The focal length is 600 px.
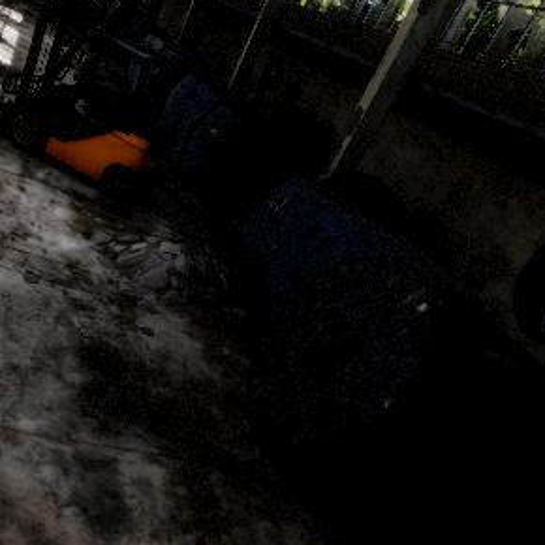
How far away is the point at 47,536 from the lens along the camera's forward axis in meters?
3.74

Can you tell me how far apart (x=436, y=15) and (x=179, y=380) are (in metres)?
9.79

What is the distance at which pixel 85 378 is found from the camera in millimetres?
5524

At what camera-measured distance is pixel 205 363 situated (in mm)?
6923

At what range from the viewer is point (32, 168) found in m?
10.0

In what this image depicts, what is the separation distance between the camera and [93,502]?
4196 mm

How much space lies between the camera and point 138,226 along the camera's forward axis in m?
9.94

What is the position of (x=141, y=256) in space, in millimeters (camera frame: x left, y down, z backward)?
(1862, -190, -8304)

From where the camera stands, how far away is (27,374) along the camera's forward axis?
203 inches

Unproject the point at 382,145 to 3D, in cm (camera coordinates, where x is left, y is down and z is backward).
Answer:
(-292, -340, -1789)

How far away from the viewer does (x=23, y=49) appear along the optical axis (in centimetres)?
1910

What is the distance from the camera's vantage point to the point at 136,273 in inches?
319

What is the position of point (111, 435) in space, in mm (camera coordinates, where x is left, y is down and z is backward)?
(1421, 1424, -4981)
